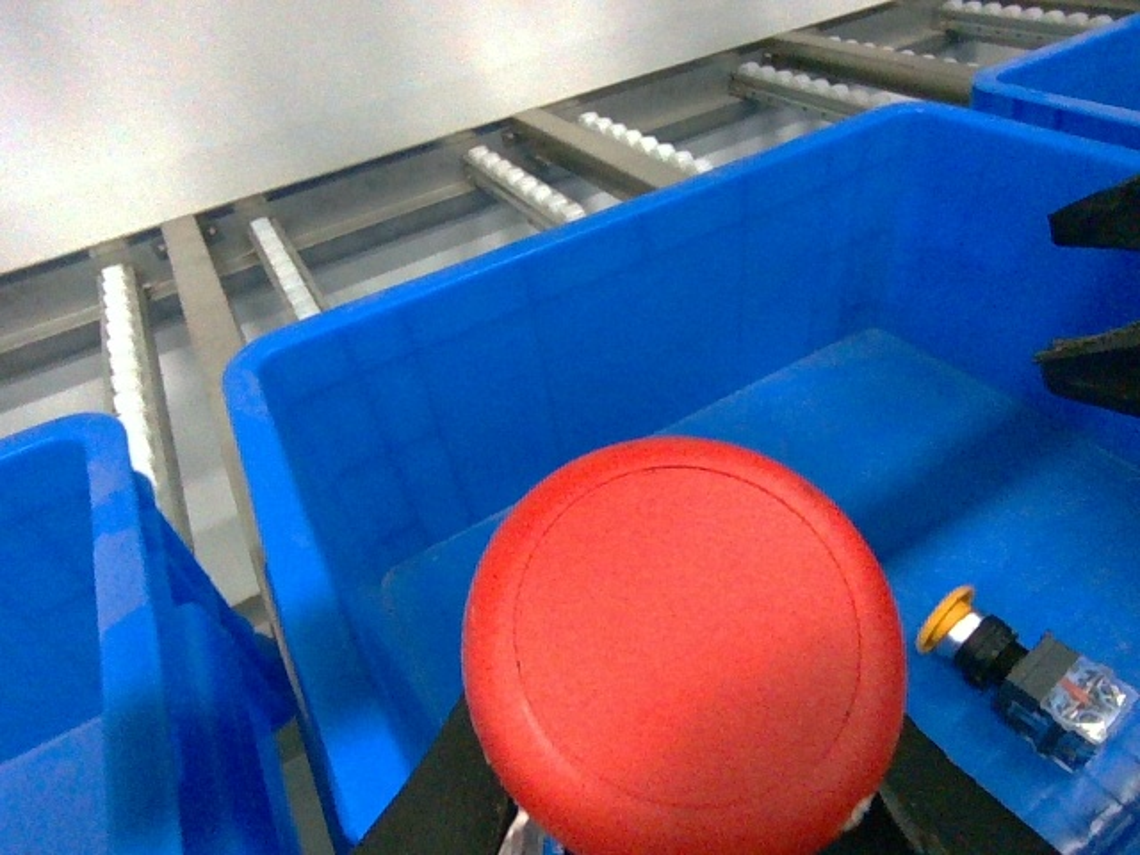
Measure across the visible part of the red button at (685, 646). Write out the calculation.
Actual span ≈ 3.8 cm
Edge pixels: (464, 646), (902, 646)
Span in pixels = 902 - 464 = 438 px
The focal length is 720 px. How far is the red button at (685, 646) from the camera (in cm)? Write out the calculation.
Distance from the camera = focal length · actual span / span in pixels = 720 · 3.8 / 438 = 6.2 cm
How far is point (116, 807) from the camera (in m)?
0.17
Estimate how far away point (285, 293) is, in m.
0.72
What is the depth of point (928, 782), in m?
0.07
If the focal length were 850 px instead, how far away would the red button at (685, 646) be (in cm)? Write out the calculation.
Distance from the camera = focal length · actual span / span in pixels = 850 · 3.8 / 438 = 7.4 cm
